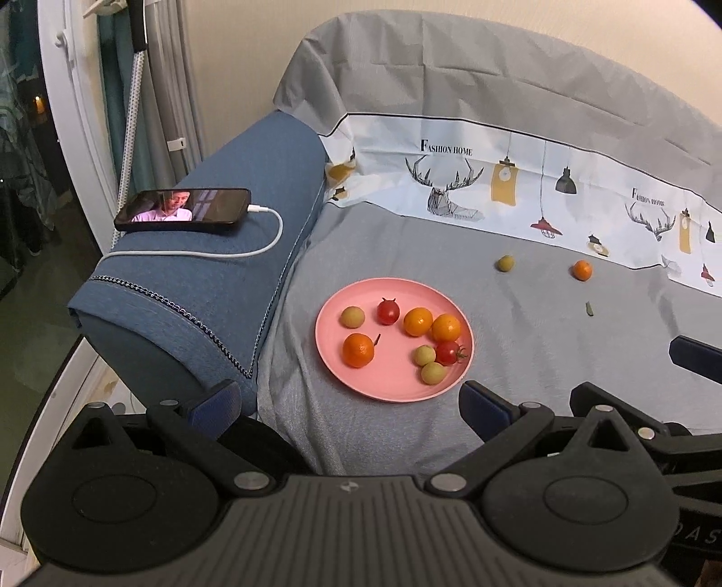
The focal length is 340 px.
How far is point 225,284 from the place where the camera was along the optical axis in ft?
1.026

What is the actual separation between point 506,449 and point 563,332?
469 mm

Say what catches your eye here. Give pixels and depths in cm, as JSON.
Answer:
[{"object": "blue armrest", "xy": [194, 289], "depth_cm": 28.4}, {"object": "charging phone", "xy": [182, 209], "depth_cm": 33.2}, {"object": "orange fruit", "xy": [582, 269], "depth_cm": 51.8}, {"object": "grey sofa cover", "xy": [563, 342], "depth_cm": 42.6}, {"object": "yellow-green fruit", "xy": [506, 263], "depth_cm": 53.4}, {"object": "pink plate", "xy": [384, 388], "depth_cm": 37.4}]

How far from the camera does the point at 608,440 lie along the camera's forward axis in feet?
0.230

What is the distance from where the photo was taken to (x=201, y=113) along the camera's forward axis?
89.3 cm

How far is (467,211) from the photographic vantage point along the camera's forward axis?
671 mm

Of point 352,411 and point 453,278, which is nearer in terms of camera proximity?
point 352,411

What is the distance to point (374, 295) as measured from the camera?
469 millimetres

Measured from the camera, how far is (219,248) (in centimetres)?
32.4

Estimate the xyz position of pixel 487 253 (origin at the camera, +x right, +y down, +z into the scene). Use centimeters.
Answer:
(24.7, -9.0, 57.6)

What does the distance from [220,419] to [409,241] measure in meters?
0.520

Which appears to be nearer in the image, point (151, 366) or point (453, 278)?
point (151, 366)

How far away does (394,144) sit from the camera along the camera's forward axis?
70.9 centimetres

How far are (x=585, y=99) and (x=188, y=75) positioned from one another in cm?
110.9

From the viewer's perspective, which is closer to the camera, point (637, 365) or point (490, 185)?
point (637, 365)

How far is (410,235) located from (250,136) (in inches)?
13.90

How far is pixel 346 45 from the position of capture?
1.925 feet

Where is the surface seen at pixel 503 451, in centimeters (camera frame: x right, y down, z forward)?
(3.6, 3.6, 6.9)
